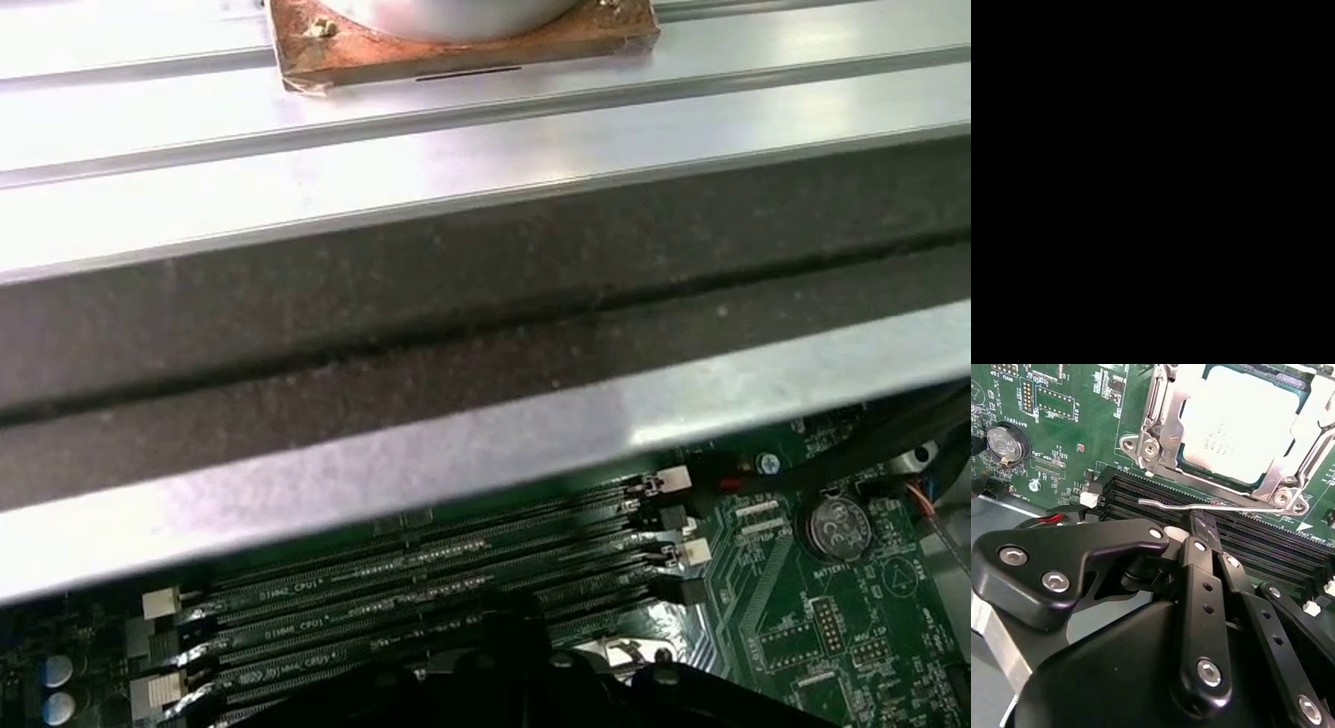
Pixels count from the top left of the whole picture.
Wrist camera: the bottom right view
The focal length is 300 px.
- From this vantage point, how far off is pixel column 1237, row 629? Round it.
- around 9 centimeters
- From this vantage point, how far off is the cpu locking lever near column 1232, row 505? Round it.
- around 16 centimeters
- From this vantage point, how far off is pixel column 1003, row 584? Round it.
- around 7 centimeters
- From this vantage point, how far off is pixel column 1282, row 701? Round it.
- around 6 centimeters
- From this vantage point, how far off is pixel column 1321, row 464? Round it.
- around 13 centimeters
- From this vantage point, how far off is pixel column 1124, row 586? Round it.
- around 11 centimeters
